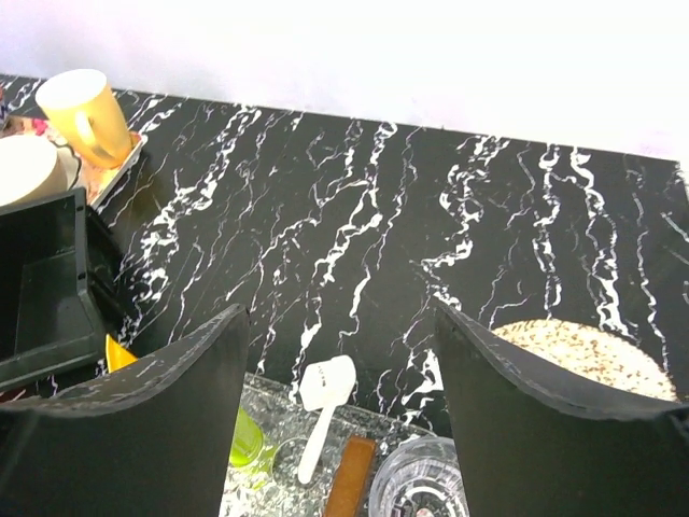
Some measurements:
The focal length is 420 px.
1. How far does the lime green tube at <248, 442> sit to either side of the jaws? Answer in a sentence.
Seen from the wrist camera, the lime green tube at <248, 442> is offset from the fingertips by 0.06 meters to the left.
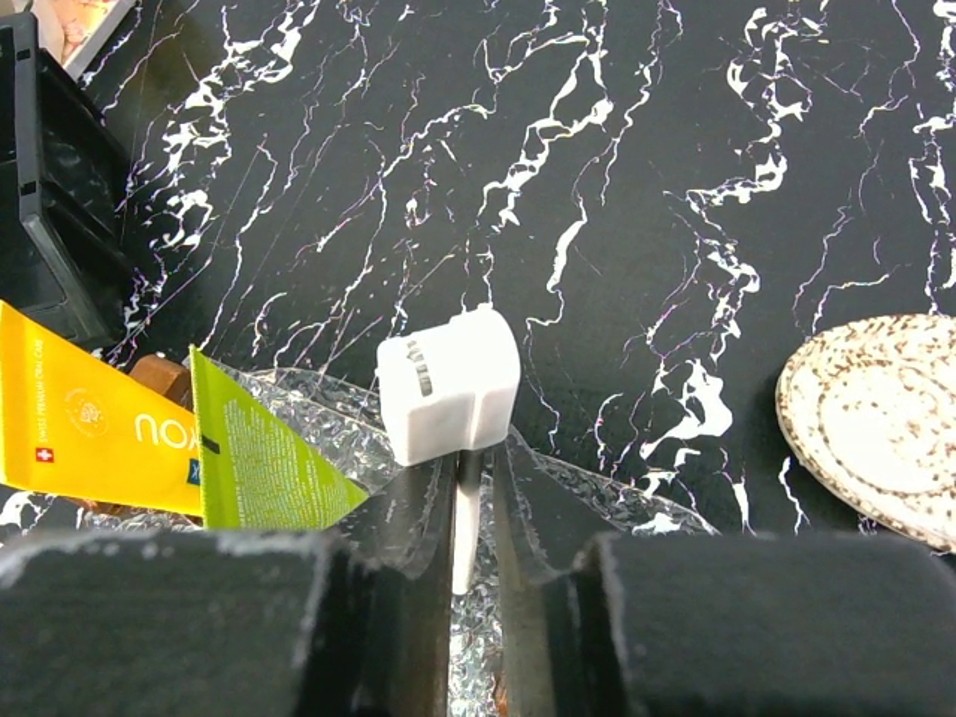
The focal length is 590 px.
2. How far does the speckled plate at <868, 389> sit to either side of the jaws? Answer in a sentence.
Seen from the wrist camera, the speckled plate at <868, 389> is offset from the fingertips by 0.19 meters to the right.
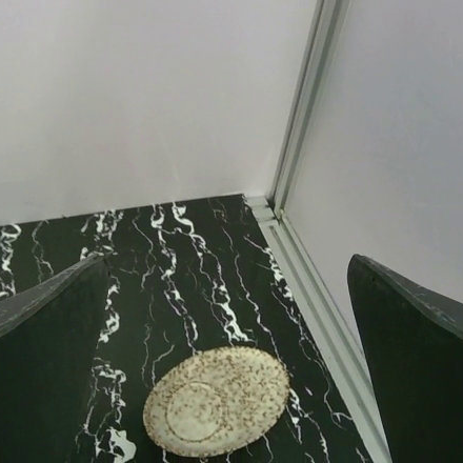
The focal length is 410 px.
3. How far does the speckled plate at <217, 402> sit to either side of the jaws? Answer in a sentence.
Seen from the wrist camera, the speckled plate at <217, 402> is offset from the fingertips by 0.02 meters to the left.
